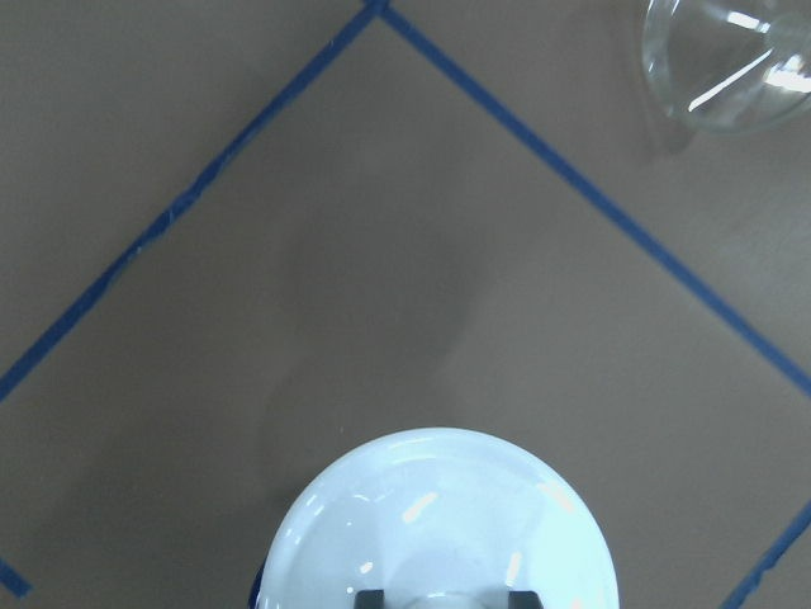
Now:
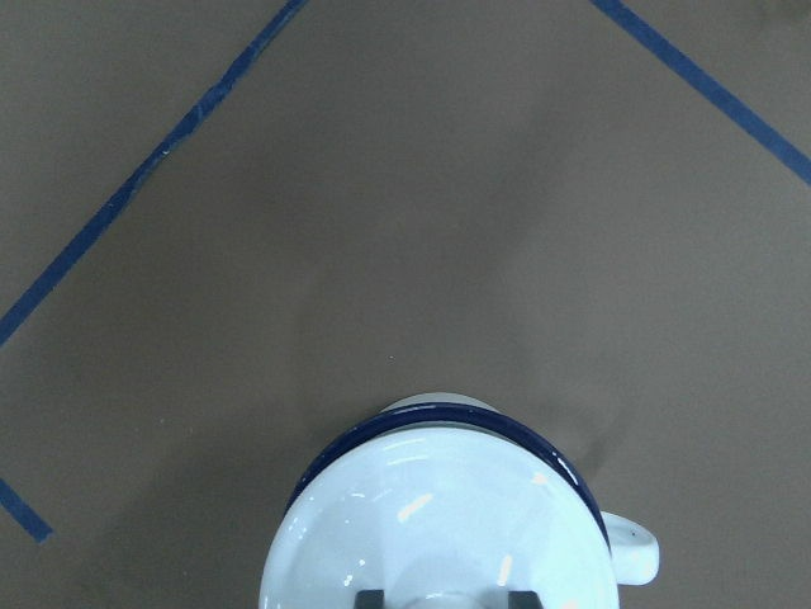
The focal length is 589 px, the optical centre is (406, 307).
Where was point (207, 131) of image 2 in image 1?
[177, 231]
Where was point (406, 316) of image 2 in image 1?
[352, 397]
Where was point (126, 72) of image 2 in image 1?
[103, 176]
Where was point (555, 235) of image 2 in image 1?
[479, 329]
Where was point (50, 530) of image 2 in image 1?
[29, 588]
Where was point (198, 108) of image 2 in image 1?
[169, 211]
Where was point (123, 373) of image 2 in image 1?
[98, 447]
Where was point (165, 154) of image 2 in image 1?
[139, 251]
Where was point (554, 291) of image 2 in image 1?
[478, 377]
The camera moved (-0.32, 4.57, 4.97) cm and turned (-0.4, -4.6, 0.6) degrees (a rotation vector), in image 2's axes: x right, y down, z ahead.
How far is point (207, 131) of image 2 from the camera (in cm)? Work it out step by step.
Same point in image 1: (177, 231)
Lens distortion: small
With the camera's turn undone = (177, 231) rotated by (0.4, 4.6, -0.6) degrees = (229, 231)
Parallax in y = 231 - 131 = 100 px
Pixels from centre = 231 - 307 = -76 px
Depth = (focal length * move down - pixels from centre * move ahead) / parallax = (589 * 4.57 - (-76) * 4.97) / 100 = (2691.73 - (-377.72)) / 100 = 3069.45 / 100 = 30.7 cm
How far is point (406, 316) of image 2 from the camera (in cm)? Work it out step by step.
Same point in image 1: (352, 397)
Lens distortion: small
With the camera's turn undone = (352, 397) rotated by (0.4, 4.6, -0.6) degrees = (400, 393)
Parallax in y = 393 - 316 = 77 px
Pixels from centre = 393 - 307 = 86 px
Depth = (focal length * move down - pixels from centre * move ahead) / parallax = (589 * 4.57 - 86 * 4.97) / 77 = (2691.73 - 427.42) / 77 = 2264.31 / 77 = 29.4 cm
